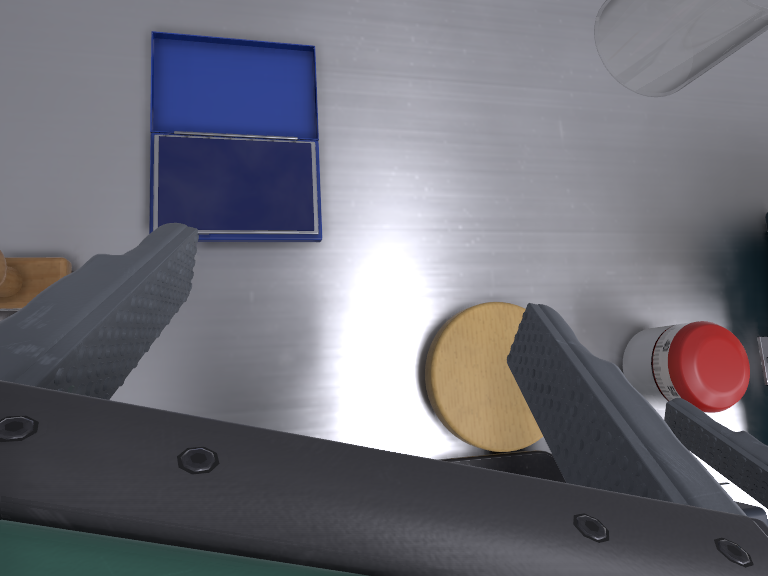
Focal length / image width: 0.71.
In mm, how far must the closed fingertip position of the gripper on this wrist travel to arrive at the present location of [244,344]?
194

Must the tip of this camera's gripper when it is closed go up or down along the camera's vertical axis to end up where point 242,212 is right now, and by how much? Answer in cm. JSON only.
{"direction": "up", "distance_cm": 5.3}

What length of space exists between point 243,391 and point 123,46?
24.6 cm

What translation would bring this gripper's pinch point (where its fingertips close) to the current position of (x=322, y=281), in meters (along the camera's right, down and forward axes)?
(-0.034, -0.008, 0.191)

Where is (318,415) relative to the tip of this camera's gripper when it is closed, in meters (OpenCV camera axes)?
(-0.035, 0.080, 0.175)

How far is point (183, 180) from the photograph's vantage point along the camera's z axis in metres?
0.353

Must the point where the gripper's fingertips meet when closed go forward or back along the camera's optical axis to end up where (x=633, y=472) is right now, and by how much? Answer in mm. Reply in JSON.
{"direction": "back", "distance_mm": 73}

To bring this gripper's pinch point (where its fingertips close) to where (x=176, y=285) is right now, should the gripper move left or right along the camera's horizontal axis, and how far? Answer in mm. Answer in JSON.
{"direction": "left", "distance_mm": 53}

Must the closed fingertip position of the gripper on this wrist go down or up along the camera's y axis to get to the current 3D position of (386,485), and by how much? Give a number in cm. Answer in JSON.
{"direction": "down", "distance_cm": 2.1}

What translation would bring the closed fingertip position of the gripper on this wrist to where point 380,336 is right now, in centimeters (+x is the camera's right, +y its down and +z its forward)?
(0.5, 3.0, 19.4)

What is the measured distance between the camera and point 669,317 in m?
0.437

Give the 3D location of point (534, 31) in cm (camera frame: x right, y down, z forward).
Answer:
(12.4, -21.1, 45.3)

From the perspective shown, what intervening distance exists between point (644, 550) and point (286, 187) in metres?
0.329

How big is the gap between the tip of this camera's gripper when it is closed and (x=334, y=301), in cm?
19.2

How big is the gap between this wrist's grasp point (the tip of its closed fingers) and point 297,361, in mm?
190

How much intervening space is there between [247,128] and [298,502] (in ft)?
1.166

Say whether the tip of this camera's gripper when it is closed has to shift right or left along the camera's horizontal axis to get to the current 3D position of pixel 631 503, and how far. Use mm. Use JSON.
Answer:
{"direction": "right", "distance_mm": 43}

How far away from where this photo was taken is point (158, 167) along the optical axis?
35.1 cm

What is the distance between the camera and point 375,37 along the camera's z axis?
1.371 feet

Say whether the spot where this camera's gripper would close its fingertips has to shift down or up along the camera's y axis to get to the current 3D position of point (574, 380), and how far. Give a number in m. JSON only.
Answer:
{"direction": "down", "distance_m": 0.021}
